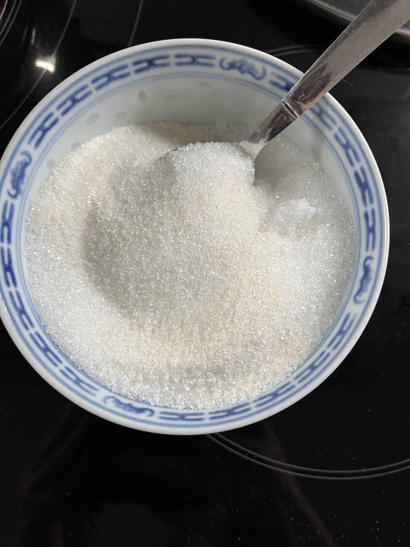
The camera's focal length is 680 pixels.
(1) The sugar granule pile is how far from the camera, in centimeters? Just the number.
Solution: 19.7
(2) depth from camera for the spot at (269,248)
Answer in centimeters. Just the number.
Solution: 20.1
(3) How much is the distance from the sugar granule pile at pixel (187,262) to the spot at (269,248), in centimeters? Just the number.
Solution: 2.5
(4) Give the depth of the spot at (144,312) relative to the camera. Answer in centimeters. Just the number.
Solution: 20.0
(5) Camera distance of the spot at (95,31), in centimeters? Just the number.
Solution: 23.0
